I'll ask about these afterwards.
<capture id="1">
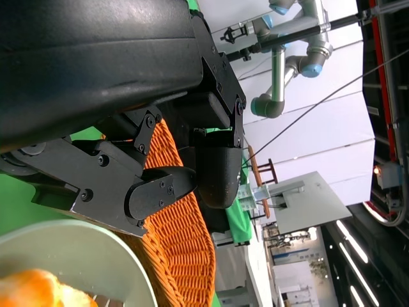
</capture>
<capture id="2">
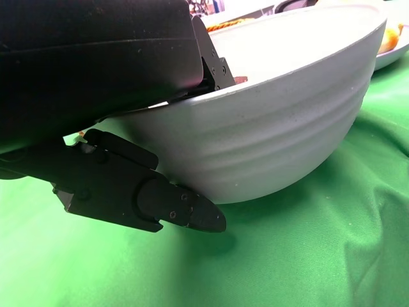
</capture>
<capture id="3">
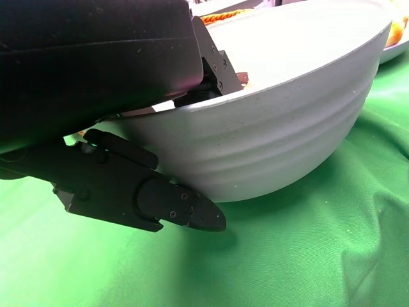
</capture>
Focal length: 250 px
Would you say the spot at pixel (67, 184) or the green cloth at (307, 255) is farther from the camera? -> The green cloth at (307, 255).
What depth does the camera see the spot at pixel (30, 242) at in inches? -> 8.1 in.
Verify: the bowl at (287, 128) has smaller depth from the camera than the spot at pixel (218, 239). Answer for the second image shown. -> Yes.
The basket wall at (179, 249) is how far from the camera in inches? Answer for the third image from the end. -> 16.9 in.
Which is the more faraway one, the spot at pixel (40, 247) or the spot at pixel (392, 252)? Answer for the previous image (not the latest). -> The spot at pixel (40, 247).
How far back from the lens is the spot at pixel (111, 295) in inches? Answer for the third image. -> 5.8 in.
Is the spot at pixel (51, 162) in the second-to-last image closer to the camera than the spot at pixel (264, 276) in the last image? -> Yes.
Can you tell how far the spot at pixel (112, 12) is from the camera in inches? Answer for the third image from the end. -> 2.5 in.
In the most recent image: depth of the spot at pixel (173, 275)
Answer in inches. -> 5.8 in.
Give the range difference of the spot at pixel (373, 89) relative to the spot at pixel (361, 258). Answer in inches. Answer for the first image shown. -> -31.6 in.
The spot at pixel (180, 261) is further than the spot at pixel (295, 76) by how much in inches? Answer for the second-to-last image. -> 2.6 in.
